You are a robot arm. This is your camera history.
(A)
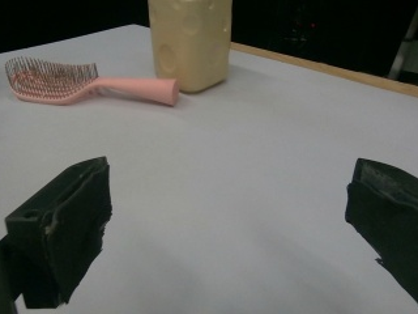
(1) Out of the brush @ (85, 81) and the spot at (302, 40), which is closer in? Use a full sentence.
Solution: Between the spot at (302, 40) and the brush @ (85, 81), the nearer to the camera turns out to be the brush @ (85, 81).
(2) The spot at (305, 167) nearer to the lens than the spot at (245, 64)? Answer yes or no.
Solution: Yes
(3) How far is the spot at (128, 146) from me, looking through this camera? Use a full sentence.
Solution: The image puts the spot at (128, 146) at a depth of 27.1 cm.
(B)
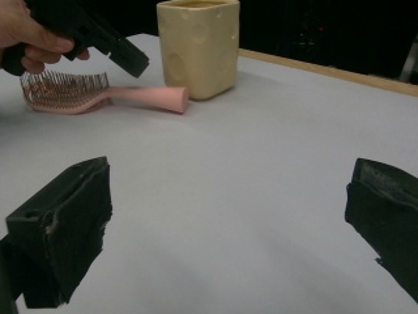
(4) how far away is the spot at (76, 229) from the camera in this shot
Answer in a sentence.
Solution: The camera's distance to the spot at (76, 229) comes out to 7.1 cm.
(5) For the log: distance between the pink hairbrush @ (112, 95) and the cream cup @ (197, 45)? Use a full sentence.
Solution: The cream cup @ (197, 45) lies at a distance from the pink hairbrush @ (112, 95) of about 12.2 cm.
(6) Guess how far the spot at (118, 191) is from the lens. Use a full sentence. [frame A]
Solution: In camera coordinates, the spot at (118, 191) has a depth of 22.3 cm.
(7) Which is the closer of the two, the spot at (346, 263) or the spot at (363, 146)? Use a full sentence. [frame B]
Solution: Comparing the spot at (346, 263) with the spot at (363, 146), the nearer to the camera is the spot at (346, 263).
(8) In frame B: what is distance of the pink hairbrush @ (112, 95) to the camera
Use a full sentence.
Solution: From where the picture was taken, the pink hairbrush @ (112, 95) is about 35.0 cm away.
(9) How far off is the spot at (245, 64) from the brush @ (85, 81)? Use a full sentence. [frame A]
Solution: The 3D distance between the brush @ (85, 81) and the spot at (245, 64) comes to 24.2 cm.
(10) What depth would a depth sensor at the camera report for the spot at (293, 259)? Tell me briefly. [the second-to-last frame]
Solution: The camera depth at the spot at (293, 259) is 17.8 cm.
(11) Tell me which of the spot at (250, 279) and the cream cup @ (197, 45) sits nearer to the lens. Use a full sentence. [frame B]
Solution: Out of the spot at (250, 279) and the cream cup @ (197, 45), closest to the camera is the spot at (250, 279).
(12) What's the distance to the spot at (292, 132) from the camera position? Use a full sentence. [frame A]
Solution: The image puts the spot at (292, 132) at a depth of 29.3 cm.
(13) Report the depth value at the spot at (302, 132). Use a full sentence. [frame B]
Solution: Looking through the camera, the spot at (302, 132) is about 30.1 cm away.
